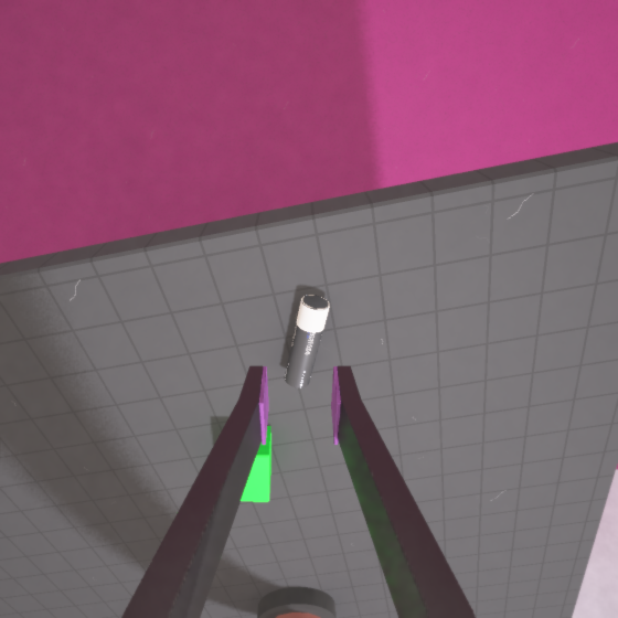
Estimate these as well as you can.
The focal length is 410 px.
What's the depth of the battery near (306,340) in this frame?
26.6 cm.
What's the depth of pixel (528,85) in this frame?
103.3 cm.
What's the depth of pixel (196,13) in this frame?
94.1 cm.
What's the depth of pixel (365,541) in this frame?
41.8 cm.
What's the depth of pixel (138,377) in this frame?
30.2 cm.
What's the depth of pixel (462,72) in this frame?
101.4 cm.
